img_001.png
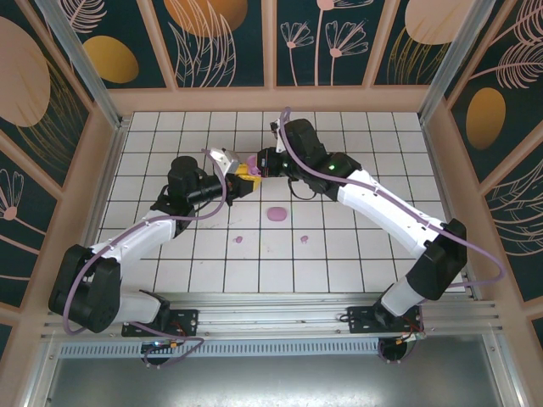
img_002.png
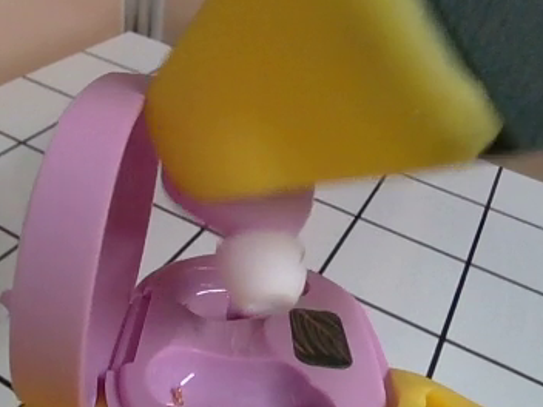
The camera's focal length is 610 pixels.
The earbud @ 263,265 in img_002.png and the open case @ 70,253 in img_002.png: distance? 0.025 meters
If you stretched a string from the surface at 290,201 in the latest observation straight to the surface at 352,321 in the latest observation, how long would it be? 0.022 meters
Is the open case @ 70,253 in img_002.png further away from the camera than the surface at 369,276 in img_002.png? Nope
